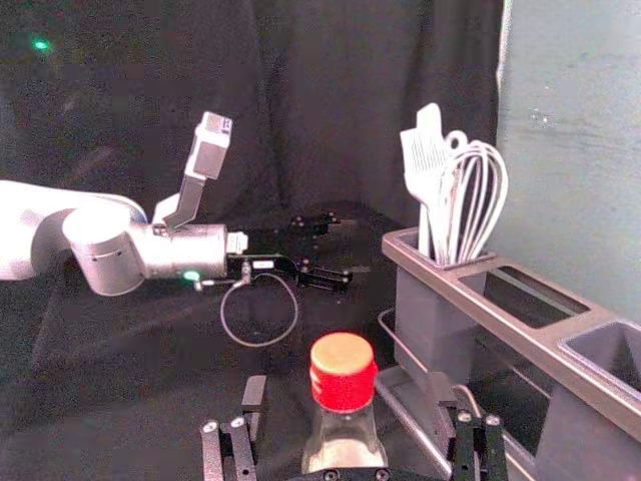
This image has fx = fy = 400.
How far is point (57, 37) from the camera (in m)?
0.628
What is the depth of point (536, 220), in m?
0.840
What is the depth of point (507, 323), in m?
0.213
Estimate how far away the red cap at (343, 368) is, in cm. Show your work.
True size ≈ 3.5 cm
Endpoints: (343, 333), (343, 411)
Size in the image = 411 - 333 = 78 px
Depth = focal length * true size / size in the image = 400 * 3.5 / 78 = 17.9 cm
